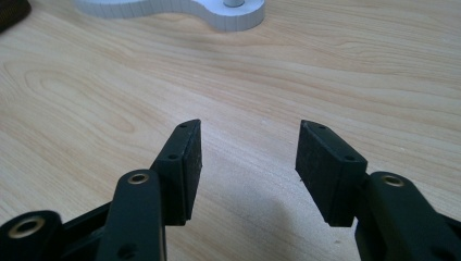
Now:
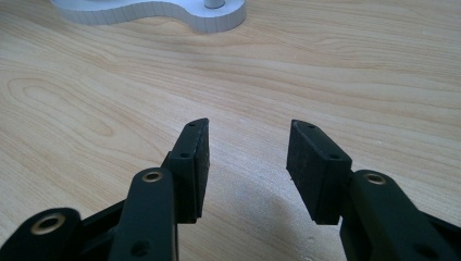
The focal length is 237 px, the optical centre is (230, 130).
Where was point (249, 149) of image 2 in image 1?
[272, 151]
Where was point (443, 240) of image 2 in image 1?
on the gripper
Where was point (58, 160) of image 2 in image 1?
[79, 155]
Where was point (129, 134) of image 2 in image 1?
[151, 131]
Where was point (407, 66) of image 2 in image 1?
[428, 74]
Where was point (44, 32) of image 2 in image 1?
[59, 23]
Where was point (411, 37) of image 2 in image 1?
[431, 44]
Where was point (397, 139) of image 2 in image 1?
[420, 147]
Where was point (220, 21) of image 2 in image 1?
[239, 20]
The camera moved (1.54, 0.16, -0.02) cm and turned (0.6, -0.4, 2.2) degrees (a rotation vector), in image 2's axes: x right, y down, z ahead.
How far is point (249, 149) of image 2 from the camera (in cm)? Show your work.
Match in image 1: (272, 151)
Lens distortion: small
Without the rotation = (272, 151) rotated by (-0.6, 0.4, -2.2) degrees = (275, 152)
Parallax in x = 275 − 249 = 26 px
Pixels from centre = 275 − 230 = 45 px
Depth = (focal length × move right − pixels from centre × move ahead) ÷ parallax = (237 × 1.54 − 45 × (-0.02)) ÷ 26 = (364.98 − (-0.9)) ÷ 26 = 365.88 ÷ 26 = 14.1 cm
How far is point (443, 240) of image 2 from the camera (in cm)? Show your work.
Match in image 1: it moves with the camera, so can't triangulate
Depth by eye ≈ 4.8 cm
